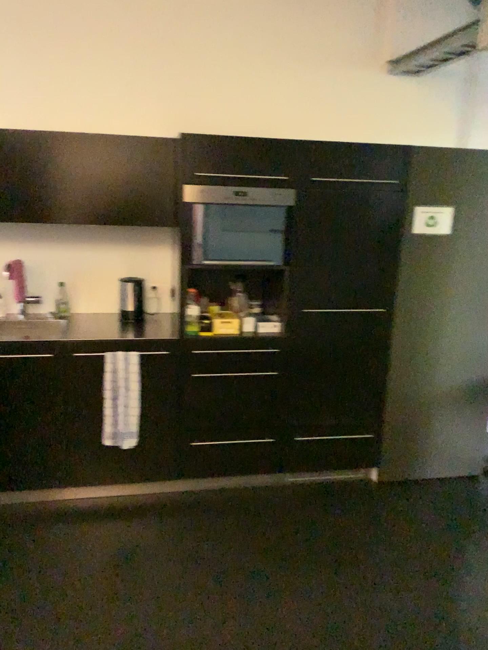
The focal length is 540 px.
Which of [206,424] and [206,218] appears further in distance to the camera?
[206,424]

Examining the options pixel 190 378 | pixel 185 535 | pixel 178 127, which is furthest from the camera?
pixel 178 127

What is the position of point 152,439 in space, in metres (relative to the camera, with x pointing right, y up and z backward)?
(-0.47, -0.64, -2.82)

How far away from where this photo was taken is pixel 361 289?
2.87m

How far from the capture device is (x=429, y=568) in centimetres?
241

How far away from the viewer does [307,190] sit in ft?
8.82

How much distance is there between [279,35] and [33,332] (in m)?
2.14

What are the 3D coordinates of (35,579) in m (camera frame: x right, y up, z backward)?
(-0.86, -1.09, -2.24)

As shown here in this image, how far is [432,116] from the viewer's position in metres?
3.35

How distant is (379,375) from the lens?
3.01m

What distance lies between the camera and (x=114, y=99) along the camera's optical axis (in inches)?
116

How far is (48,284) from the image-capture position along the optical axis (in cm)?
310

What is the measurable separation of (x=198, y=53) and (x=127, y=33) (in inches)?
15.4

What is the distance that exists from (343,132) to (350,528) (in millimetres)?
2249

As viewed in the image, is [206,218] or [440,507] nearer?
[206,218]

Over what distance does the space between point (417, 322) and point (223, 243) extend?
118cm

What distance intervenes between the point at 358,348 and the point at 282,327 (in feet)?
1.48

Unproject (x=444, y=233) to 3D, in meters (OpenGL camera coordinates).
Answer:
(1.08, 0.45, -2.88)

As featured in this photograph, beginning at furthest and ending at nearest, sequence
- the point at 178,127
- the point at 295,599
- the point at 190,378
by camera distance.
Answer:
the point at 178,127
the point at 190,378
the point at 295,599

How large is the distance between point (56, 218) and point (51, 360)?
0.72 metres

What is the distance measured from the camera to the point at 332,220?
9.03ft

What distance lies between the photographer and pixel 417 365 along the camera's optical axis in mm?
3051

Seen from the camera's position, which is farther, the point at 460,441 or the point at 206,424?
the point at 460,441
